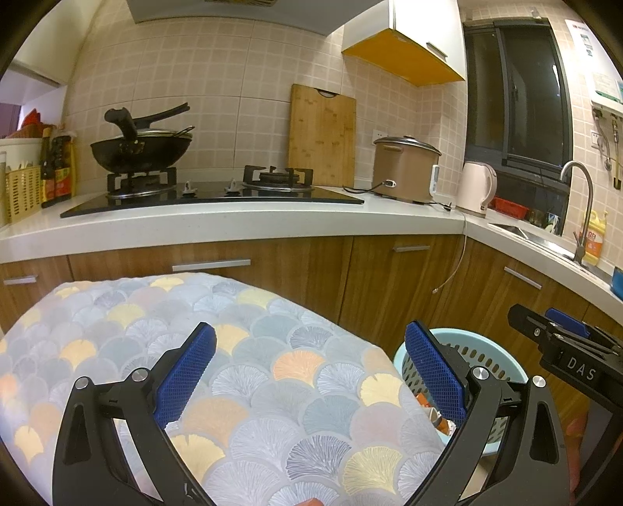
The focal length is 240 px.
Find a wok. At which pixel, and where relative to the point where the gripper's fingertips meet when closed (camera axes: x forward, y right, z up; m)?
[139, 151], offset (0.272, -0.391, 0.276)

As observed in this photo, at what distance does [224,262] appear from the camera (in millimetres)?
403

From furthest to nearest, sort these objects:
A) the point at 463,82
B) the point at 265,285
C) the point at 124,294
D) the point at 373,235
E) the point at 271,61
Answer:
the point at 463,82, the point at 271,61, the point at 373,235, the point at 265,285, the point at 124,294

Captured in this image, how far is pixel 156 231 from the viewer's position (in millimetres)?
325

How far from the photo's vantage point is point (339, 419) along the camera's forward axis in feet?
0.587

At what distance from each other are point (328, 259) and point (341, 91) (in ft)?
2.870

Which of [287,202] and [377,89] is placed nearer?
[287,202]

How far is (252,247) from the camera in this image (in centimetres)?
42.3

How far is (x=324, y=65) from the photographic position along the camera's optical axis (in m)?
0.824

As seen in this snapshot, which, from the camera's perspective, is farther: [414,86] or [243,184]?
[414,86]

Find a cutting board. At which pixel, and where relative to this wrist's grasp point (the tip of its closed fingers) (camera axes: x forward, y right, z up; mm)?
(323, 136), offset (792, 50, 549)

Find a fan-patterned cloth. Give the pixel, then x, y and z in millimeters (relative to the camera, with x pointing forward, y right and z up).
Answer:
(249, 374), at (215, -63, -117)

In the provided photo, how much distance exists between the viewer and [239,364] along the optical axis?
0.737 feet

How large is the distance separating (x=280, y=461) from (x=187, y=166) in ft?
3.103

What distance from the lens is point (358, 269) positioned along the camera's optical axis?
1.822 ft

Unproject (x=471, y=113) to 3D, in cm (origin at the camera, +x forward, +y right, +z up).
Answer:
(107.8, 103.0, 92.9)

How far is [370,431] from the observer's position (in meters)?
0.167

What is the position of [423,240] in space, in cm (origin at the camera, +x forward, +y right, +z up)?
(62.4, 31.6, 4.9)

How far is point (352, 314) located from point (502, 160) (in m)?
1.212

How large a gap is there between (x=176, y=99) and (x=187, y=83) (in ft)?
0.254

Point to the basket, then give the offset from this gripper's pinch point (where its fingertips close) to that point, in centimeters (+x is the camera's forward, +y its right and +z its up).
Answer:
(483, 358), offset (22.1, 33.8, -16.4)
